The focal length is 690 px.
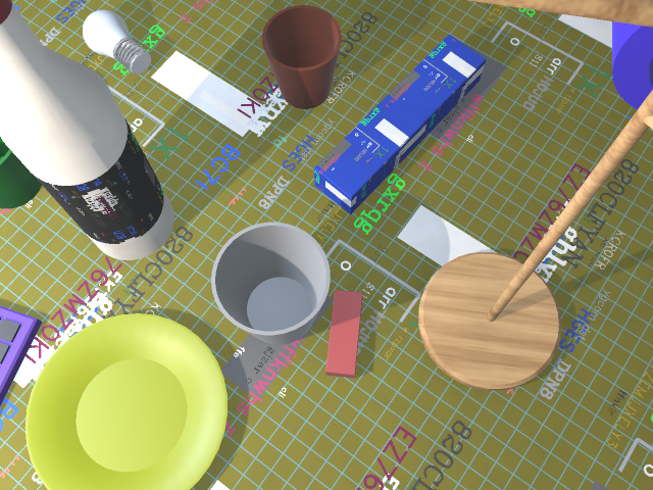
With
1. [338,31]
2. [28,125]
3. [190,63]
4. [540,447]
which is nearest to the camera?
[28,125]

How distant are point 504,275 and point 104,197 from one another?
0.331 metres

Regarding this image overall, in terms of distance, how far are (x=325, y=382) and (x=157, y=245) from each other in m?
0.191

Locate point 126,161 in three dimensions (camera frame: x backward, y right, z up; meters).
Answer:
(-0.495, -0.143, 0.059)

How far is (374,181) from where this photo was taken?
61.9 centimetres

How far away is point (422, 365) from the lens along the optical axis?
0.578 m

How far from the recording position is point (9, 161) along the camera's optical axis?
569 mm

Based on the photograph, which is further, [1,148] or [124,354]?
[1,148]

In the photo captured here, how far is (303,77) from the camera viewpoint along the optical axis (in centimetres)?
60.6

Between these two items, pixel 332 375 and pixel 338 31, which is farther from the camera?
pixel 338 31

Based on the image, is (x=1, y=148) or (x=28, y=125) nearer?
(x=28, y=125)

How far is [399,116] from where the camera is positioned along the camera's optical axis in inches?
24.53

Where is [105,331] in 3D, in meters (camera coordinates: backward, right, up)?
(-0.577, -0.184, -0.072)

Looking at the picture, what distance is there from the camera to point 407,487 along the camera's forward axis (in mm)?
544

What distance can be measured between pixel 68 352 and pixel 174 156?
0.203 metres

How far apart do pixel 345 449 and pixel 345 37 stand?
0.401 meters

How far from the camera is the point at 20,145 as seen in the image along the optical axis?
438 millimetres

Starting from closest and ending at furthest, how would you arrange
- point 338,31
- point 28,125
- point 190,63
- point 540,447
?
point 28,125
point 540,447
point 338,31
point 190,63

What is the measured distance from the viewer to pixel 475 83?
0.673 meters

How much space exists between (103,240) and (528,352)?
0.361 meters

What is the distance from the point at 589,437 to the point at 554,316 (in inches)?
3.90

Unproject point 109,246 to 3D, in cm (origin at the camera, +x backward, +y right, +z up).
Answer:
(-58.6, -18.4, -0.1)

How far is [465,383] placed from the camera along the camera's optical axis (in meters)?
0.563
